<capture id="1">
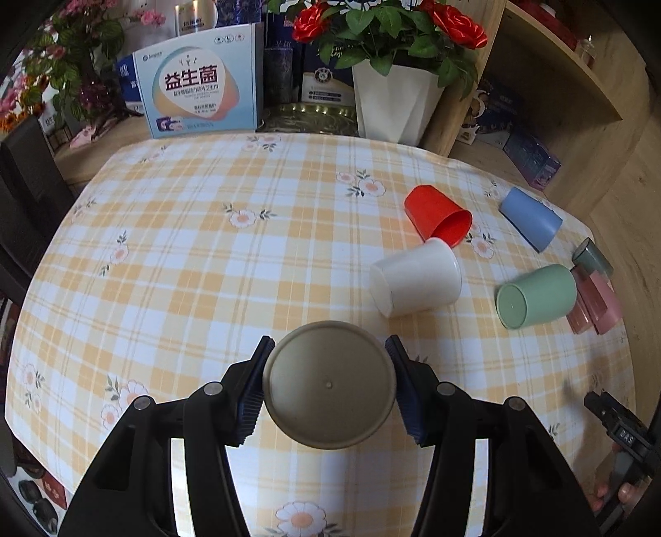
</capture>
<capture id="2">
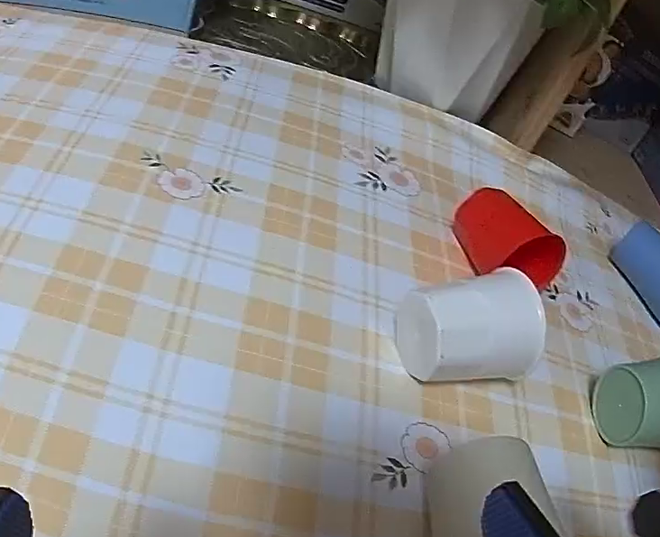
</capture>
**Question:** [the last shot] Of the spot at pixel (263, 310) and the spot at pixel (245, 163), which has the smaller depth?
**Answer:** The spot at pixel (263, 310).

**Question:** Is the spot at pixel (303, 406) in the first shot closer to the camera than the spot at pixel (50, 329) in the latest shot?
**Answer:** Yes.

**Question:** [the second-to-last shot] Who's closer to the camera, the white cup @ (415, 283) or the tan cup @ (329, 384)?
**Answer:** The tan cup.

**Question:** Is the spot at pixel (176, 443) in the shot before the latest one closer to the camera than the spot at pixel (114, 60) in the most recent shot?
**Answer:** Yes.

